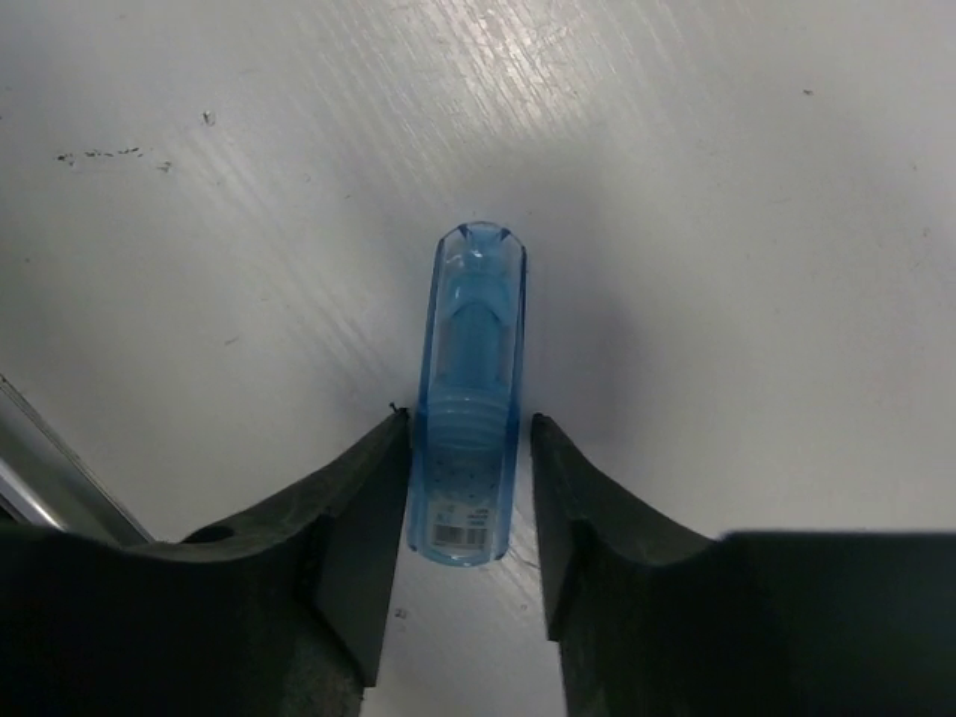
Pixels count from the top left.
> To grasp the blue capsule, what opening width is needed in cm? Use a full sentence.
A grasp on the blue capsule requires a jaw opening of about 2.3 centimetres.
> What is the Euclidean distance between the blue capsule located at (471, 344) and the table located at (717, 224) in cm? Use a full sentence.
A straight line from the blue capsule to the table would be 6.2 centimetres long.
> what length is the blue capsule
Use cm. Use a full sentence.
A ruler laid along the blue capsule would read about 8.3 centimetres.
